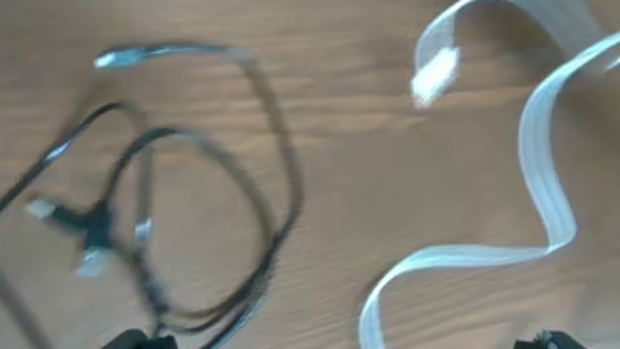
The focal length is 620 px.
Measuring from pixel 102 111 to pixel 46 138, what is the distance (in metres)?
0.038

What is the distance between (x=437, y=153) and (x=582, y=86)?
0.207 metres

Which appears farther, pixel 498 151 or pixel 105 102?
pixel 498 151

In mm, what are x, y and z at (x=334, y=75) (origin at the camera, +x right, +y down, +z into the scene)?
(21, -81, 501)

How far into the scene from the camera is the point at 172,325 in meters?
0.403

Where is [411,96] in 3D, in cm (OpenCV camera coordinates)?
(8.7, -6.7, 52.6)

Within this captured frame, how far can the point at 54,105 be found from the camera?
0.410 metres

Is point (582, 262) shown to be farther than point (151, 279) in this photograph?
Yes

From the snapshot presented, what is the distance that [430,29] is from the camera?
555mm

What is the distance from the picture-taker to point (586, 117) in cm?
60.2

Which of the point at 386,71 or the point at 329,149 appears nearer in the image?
the point at 329,149

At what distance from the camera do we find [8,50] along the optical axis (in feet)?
1.343

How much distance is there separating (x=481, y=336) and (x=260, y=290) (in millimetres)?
185

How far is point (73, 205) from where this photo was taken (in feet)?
1.308

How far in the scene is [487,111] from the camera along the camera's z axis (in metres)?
0.554

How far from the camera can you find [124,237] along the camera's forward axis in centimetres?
40.6

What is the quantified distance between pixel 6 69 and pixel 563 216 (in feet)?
1.521

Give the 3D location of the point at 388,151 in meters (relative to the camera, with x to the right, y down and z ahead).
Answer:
(0.064, -0.019, 0.501)

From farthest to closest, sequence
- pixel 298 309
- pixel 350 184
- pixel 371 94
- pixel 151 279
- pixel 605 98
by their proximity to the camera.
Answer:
pixel 605 98, pixel 371 94, pixel 350 184, pixel 298 309, pixel 151 279

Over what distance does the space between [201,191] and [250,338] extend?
4.10 inches

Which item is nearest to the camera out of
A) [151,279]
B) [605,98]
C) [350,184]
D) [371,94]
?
[151,279]

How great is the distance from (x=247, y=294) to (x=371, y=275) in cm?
9.7

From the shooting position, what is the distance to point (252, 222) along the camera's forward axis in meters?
0.441
